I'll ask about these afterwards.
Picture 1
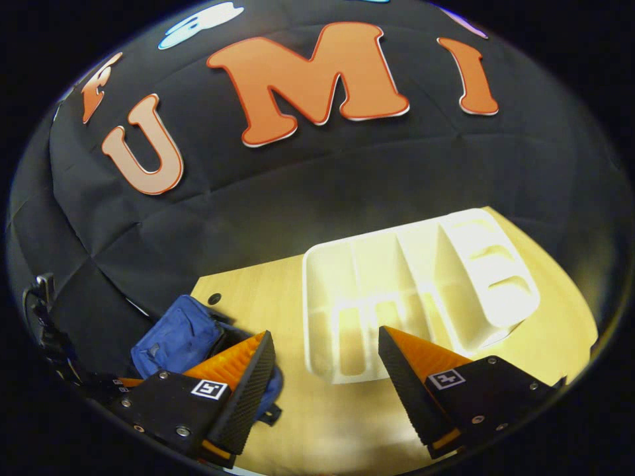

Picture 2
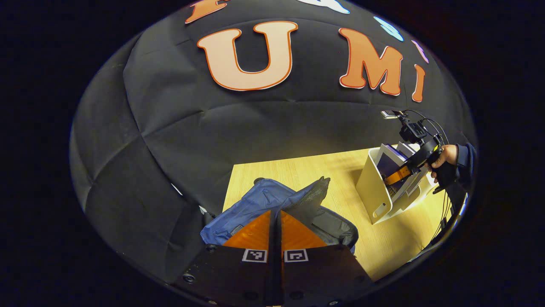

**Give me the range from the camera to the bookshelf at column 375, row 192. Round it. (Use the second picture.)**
34 centimetres

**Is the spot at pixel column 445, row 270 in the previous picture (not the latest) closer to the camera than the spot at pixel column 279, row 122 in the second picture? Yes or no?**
yes

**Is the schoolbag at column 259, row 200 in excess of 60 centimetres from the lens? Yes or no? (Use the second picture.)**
no

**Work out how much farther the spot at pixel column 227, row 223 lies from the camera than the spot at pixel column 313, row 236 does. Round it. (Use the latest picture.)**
23 centimetres

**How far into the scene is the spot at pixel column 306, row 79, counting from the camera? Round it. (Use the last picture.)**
38 centimetres

